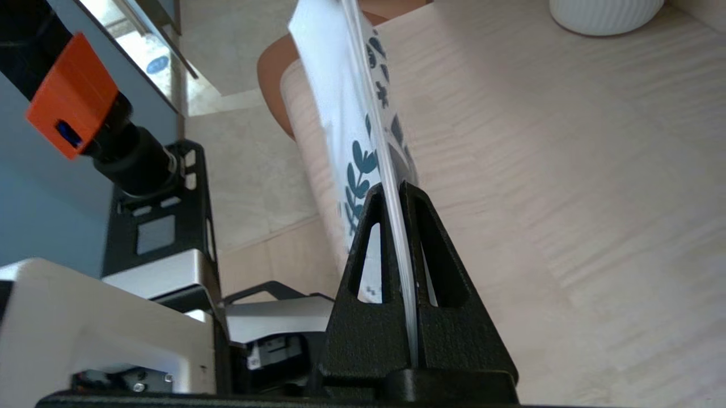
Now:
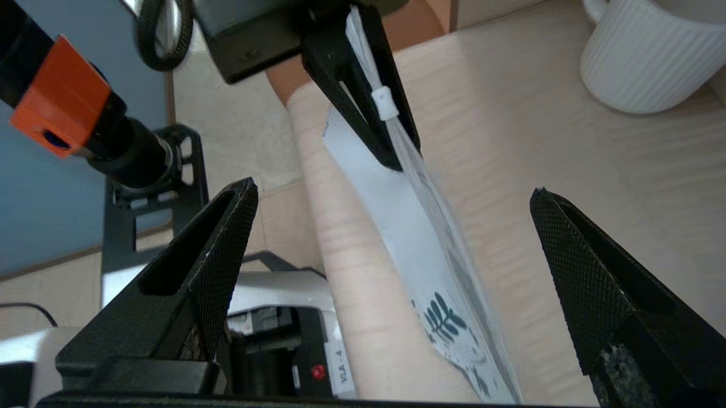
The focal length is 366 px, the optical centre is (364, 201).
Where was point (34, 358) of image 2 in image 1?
[13, 281]
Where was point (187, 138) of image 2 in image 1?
[191, 151]
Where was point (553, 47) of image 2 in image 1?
out of view
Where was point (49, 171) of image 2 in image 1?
[61, 213]
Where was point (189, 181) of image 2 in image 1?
[192, 187]
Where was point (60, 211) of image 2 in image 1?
[69, 258]
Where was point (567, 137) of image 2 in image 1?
[548, 64]
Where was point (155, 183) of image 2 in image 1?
[158, 190]
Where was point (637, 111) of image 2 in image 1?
[612, 30]
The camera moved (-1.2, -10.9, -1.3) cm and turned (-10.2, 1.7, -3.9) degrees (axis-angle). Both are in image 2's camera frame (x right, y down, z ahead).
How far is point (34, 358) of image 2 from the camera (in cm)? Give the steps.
Same point in image 1: (13, 281)
Lens distortion: small
Corrected for the turn = (13, 281) rotated by (10.2, -1.7, 3.9) degrees = (-5, 191)
Parallax in y = 191 − 358 = -167 px
Pixels from centre = 191 − 201 = -10 px
Depth = (focal length × move down − pixels from centre × move ahead) ÷ parallax = (366 × (-10.9) − (-10) × (-1.3)) ÷ (-167) = (-3989.4 − 13) ÷ (-167) = -4002.4 ÷ (-167) = 24.0 cm
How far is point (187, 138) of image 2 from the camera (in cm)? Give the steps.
Same point in image 1: (191, 151)
Lens distortion: small
Corrected for the turn = (191, 151) rotated by (10.2, -1.7, 3.9) degrees = (176, 68)
Parallax in y = 68 − 138 = -70 px
Pixels from centre = 68 − 201 = -133 px
Depth = (focal length × move down − pixels from centre × move ahead) ÷ parallax = (366 × (-10.9) − (-133) × (-1.3)) ÷ (-70) = (-3989.4 − 172.9) ÷ (-70) = -4162.3 ÷ (-70) = 59.5 cm
